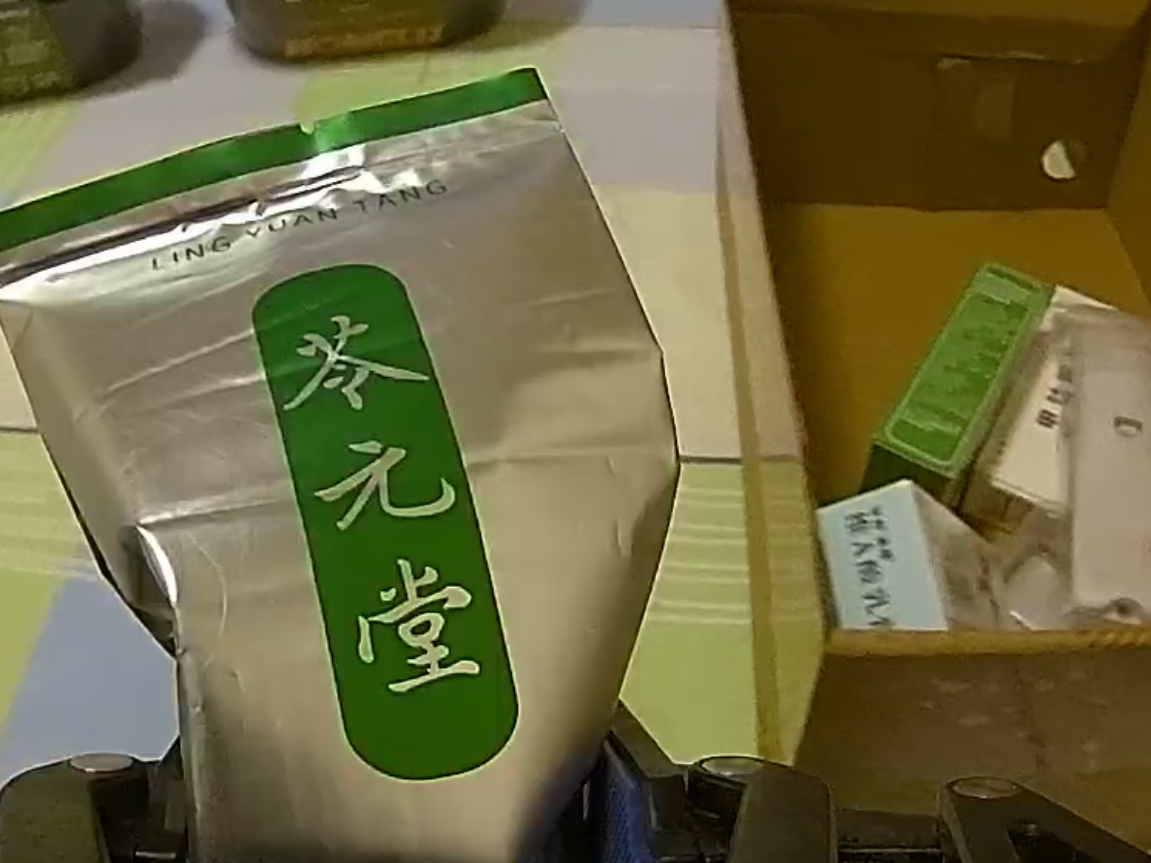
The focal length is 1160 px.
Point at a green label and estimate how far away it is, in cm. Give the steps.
Pixel: (397, 551)
Opposite edges: (306, 540), (470, 503)
Size in the image = √((470 - 306)² + (540 - 503)²) = 168 px
Real size ≈ 1.6 cm
Depth = focal length × real size / size in the image = 1160 × 1.6 / 168 = 11.0 cm
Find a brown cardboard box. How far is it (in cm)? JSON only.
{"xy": [920, 125], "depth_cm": 48.4}
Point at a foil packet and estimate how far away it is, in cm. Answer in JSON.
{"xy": [344, 383], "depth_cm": 11.6}
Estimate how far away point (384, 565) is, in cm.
10.7
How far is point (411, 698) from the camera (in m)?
0.104
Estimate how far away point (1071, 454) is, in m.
0.366
